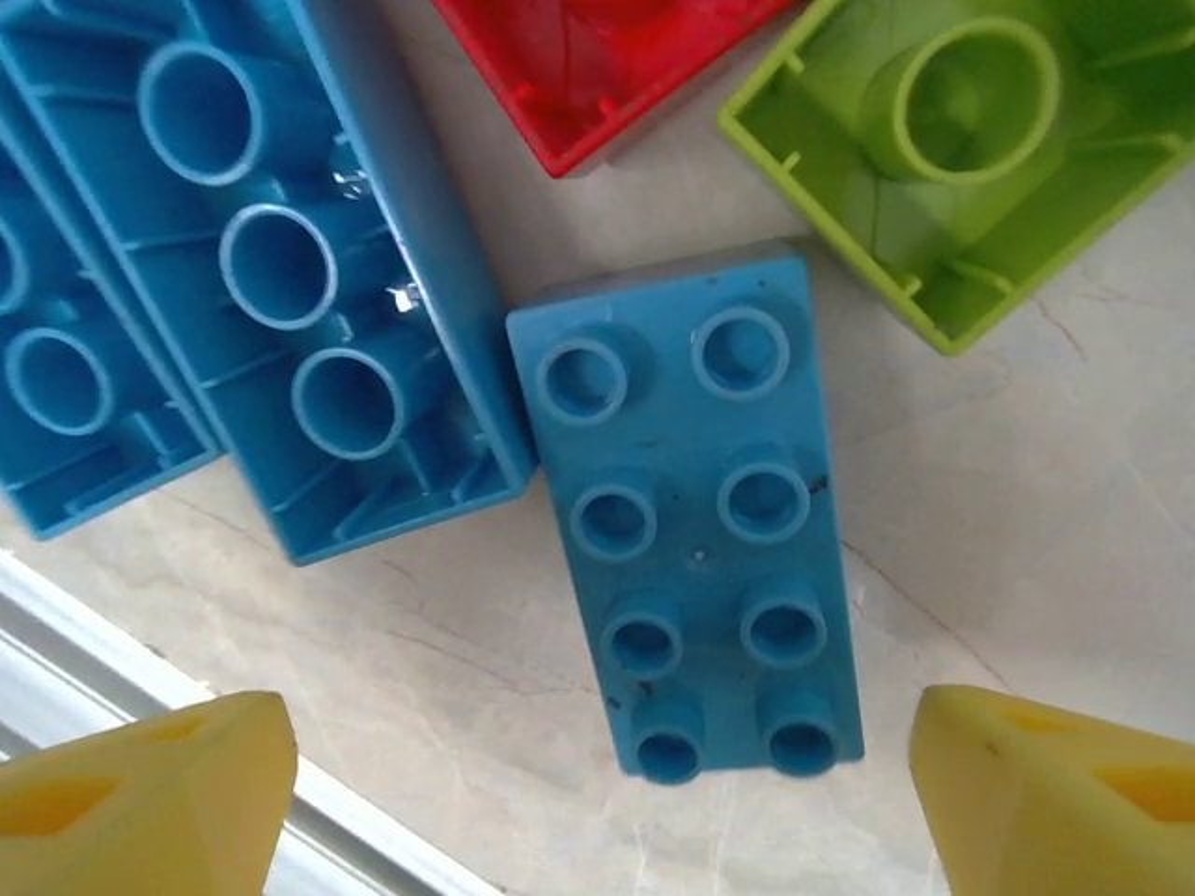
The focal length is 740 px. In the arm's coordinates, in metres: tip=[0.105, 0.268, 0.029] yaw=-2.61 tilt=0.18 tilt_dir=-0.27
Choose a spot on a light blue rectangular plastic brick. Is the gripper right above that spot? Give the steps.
Light blue rectangular plastic brick: at (674, 392)
Spot straight below the gripper: (602, 718)
Error right in the picture: about 0.008 m
Error up in the picture: about 0.044 m
Picture right, in the arm's axes = (cos(yaw), sin(yaw)) = (cos(-2.61), sin(-2.61)) = (-0.862, -0.507)
Picture up, in the arm's axes = (-sin(yaw), cos(yaw)) = (0.507, -0.862)
Move = error right * picture right + error up * picture up = 0.008 * (-0.862, -0.507) + 0.044 * (0.507, -0.862) = (0.015, -0.042) m
Target = tip + move = (0.105, 0.268) + (0.015, -0.042) = (0.120, 0.226) m
Distance to move = sqrt(0.015^2 + (-0.042)^2) = 0.045 m
Lined up (within 0.02 m)? 0.045 >= 0.02, so no
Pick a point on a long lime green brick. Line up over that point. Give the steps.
Long lime green brick: at (960, 140)
Spot straight below the gripper: (602, 718)
Error right in the picture: about 0.036 m
Error up in the picture: about 0.068 m
Picture right, in the arm's axes = (cos(yaw), sin(yaw)) = (cos(-2.61), sin(-2.61)) = (-0.862, -0.507)
Picture up, in the arm's axes = (-sin(yaw), cos(yaw)) = (0.507, -0.862)
Move = error right * picture right + error up * picture up = 0.036 * (-0.862, -0.507) + 0.068 * (0.507, -0.862) = (0.003, -0.077) m
Target = tip + move = (0.105, 0.268) + (0.003, -0.077) = (0.108, 0.191) m
Distance to move = sqrt(0.003^2 + (-0.077)^2) = 0.077 m
Lined up to begin with (within 0.02 m)? 0.077 >= 0.02, so no
